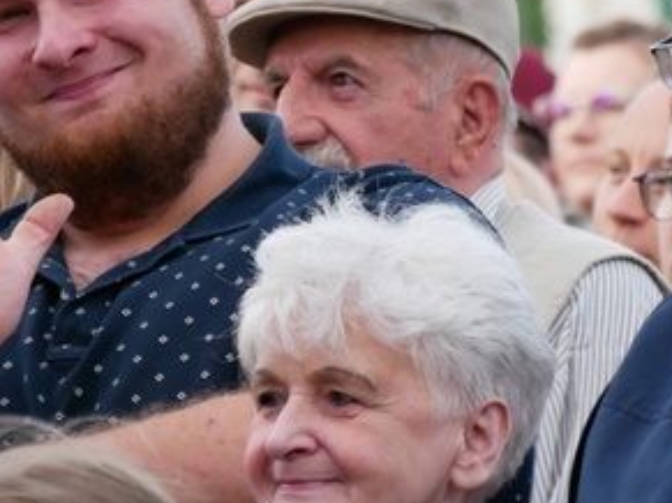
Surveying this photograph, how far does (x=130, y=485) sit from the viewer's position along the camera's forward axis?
6.05 meters

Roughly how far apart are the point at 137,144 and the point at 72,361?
1.16 ft

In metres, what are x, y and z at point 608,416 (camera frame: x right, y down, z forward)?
(0.34, 0.21, 6.53)

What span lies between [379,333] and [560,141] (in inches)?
327

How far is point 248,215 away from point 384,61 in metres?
2.14

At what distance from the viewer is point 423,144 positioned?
9.72 meters

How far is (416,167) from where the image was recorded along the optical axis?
975 cm

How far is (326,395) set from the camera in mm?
6837

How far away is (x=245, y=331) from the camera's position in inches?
273

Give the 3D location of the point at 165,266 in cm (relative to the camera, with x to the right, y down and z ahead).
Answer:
(-25, 2, 750)

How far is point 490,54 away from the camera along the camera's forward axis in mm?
9892

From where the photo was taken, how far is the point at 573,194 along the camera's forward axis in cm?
1493

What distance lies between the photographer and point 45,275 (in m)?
7.68

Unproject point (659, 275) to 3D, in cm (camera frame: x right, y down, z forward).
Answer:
(58, 4, 939)

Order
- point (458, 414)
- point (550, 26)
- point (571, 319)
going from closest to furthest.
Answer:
point (458, 414) → point (571, 319) → point (550, 26)

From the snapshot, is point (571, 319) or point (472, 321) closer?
point (472, 321)

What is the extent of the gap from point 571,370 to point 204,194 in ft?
4.25

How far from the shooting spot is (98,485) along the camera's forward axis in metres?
6.02

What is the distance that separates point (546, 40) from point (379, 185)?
705 inches

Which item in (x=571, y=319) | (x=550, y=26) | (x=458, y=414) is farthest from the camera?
(x=550, y=26)

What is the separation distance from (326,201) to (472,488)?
667 mm

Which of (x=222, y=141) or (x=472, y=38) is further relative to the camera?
(x=472, y=38)

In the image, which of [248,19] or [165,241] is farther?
[248,19]
